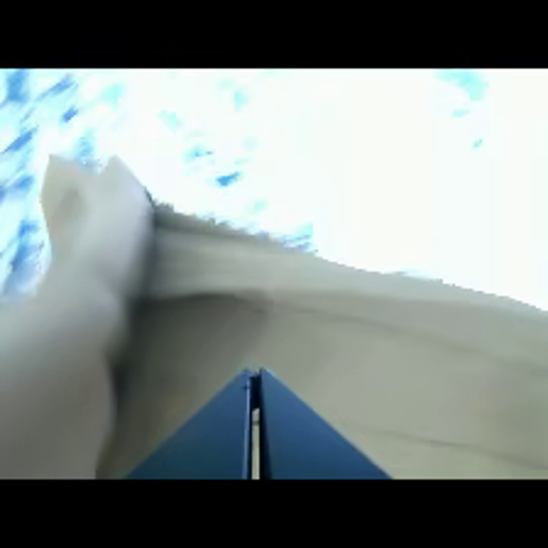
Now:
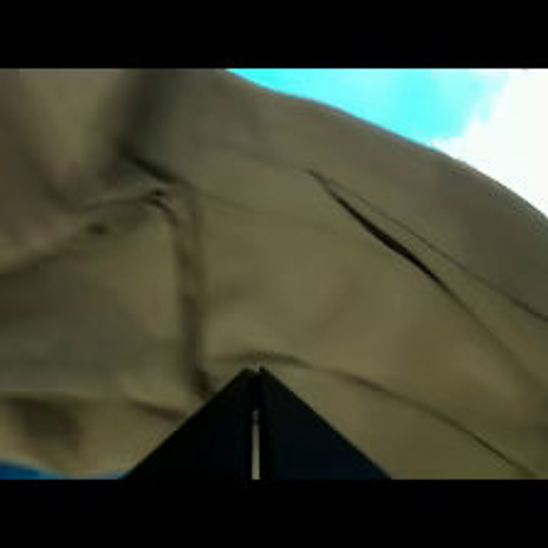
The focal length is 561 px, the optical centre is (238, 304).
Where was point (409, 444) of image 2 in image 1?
out of view
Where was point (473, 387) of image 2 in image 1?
out of view
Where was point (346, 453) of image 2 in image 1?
on the gripper
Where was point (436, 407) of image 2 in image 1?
out of view
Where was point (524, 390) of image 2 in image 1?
out of view
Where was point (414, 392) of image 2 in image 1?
out of view
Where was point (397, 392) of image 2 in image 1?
out of view
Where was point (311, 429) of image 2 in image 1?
on the gripper
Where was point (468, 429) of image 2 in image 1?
out of view
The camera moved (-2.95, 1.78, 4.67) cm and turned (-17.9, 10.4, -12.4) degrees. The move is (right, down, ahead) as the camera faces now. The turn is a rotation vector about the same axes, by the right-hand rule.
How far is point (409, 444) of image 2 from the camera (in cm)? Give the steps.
Same point in image 1: out of view, so can't triangulate
Depth by eye: about 30.4 cm
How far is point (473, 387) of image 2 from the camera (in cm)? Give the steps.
Same point in image 1: out of view, so can't triangulate
Depth by eye: about 30.0 cm
